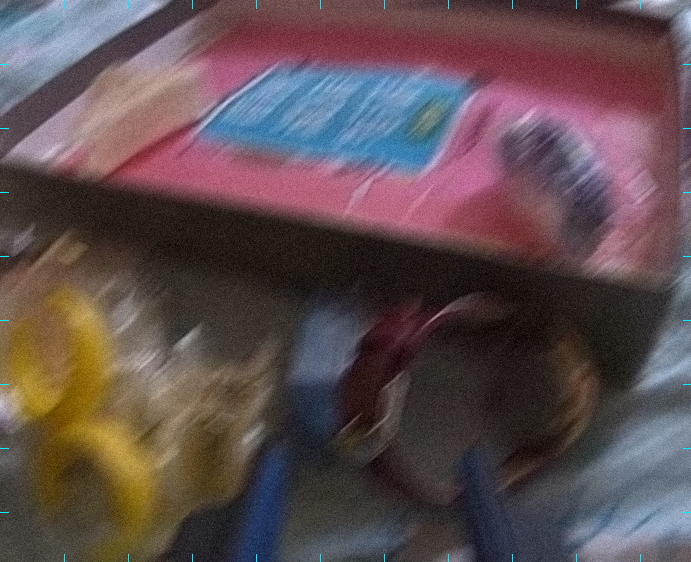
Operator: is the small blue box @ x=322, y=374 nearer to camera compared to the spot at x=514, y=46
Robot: Yep.
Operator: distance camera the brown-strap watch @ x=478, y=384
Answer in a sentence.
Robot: The camera sees the brown-strap watch @ x=478, y=384 at a depth of 17.3 centimeters.
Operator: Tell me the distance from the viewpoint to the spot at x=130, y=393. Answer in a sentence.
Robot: The z-distance from the camera to the spot at x=130, y=393 is 15.1 centimeters.
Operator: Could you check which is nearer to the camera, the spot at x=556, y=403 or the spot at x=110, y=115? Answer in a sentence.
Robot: The nearer to the camera, of the spot at x=556, y=403 and the spot at x=110, y=115, is the spot at x=556, y=403.
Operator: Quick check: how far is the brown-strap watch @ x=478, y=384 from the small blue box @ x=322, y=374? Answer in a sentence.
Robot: The direct distance between the brown-strap watch @ x=478, y=384 and the small blue box @ x=322, y=374 works out to 5.3 centimeters.
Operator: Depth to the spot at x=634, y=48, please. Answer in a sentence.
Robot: As far as I can tell, the spot at x=634, y=48 is 29.7 centimeters from the camera.
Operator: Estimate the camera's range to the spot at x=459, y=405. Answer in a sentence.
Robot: From the lens, the spot at x=459, y=405 is about 16.9 centimeters away.
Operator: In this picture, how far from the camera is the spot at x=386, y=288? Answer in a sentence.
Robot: The z-distance from the camera to the spot at x=386, y=288 is 18.6 centimeters.
